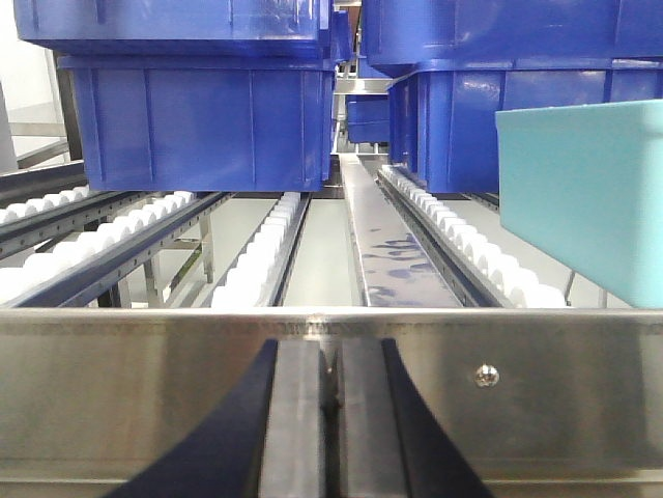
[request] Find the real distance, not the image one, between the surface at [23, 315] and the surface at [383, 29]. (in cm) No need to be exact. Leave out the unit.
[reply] 64
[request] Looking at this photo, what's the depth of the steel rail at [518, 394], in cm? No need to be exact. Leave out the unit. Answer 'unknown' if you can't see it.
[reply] 20
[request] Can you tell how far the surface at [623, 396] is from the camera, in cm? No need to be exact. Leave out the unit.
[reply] 20
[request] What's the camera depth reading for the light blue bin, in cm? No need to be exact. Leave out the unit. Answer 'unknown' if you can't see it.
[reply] 31
